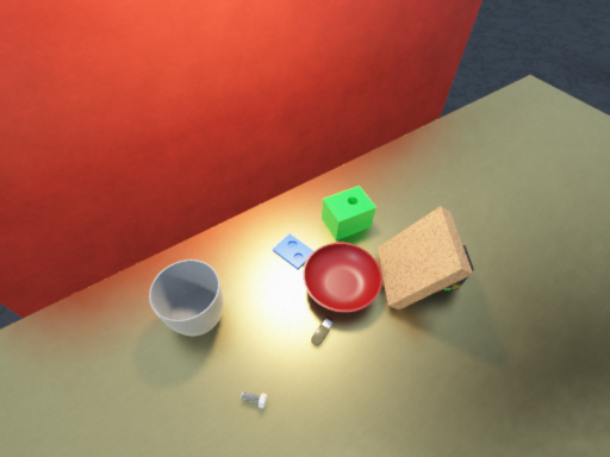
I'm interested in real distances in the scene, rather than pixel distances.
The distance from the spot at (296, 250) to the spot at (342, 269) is 87 mm.
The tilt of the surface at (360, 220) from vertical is 1 deg.
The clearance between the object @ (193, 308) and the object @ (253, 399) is 103 mm.
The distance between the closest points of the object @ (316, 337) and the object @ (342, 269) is 16 mm.
